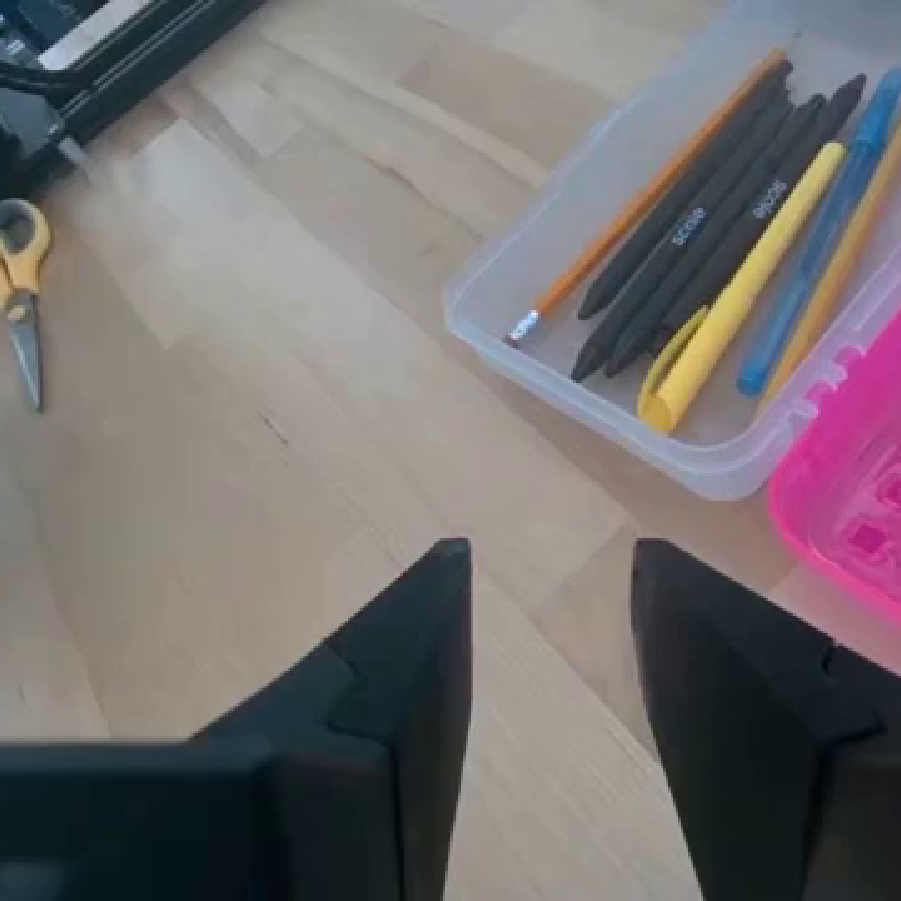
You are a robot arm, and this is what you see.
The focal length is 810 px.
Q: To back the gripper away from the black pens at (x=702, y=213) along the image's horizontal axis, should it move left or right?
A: left
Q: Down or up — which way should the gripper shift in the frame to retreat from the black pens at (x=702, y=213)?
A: down
